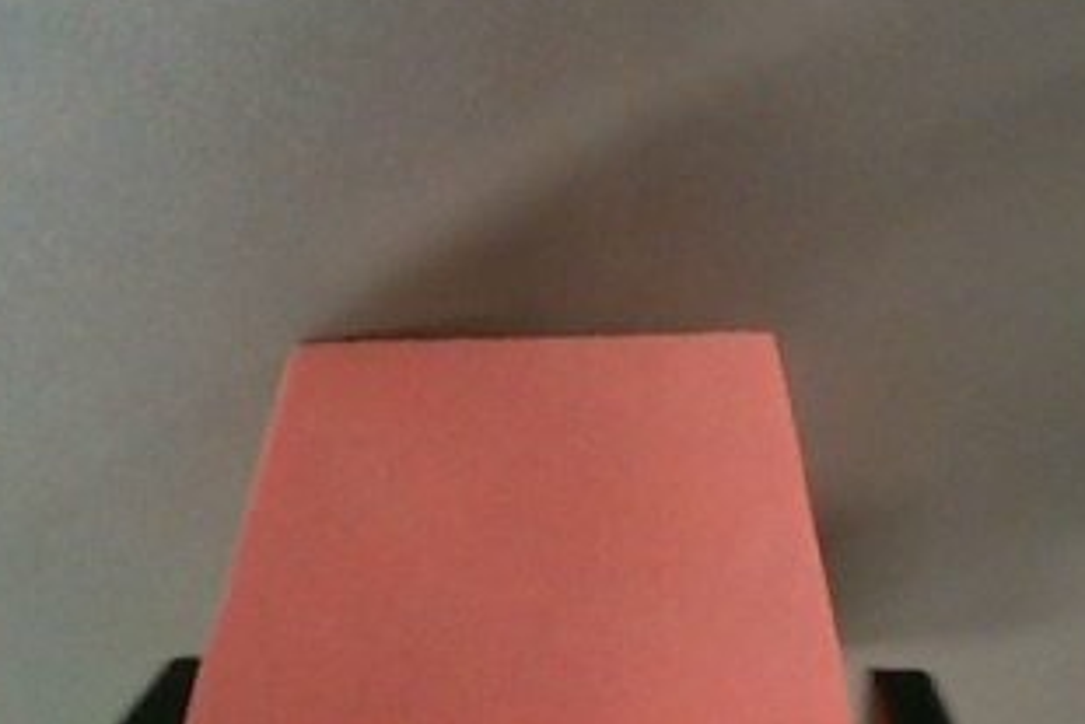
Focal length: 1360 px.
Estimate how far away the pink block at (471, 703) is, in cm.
11.7
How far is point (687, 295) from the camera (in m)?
0.162
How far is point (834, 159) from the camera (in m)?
0.152
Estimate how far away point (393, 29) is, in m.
0.143
